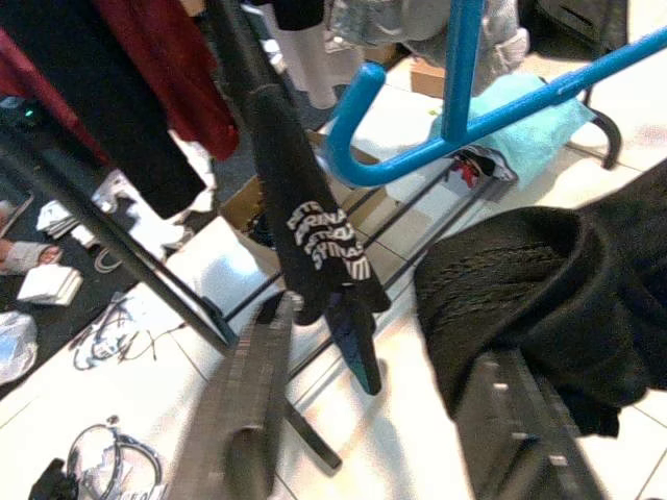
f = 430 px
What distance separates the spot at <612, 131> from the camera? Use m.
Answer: Around 0.903 m.
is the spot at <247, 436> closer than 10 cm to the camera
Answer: Yes.
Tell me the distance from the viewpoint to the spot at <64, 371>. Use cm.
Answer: 111.4 cm.
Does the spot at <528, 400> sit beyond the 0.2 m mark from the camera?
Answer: No.
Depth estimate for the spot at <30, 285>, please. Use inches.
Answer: Estimated at 49.8 in.
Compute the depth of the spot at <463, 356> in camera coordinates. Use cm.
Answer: That's 9.0 cm.
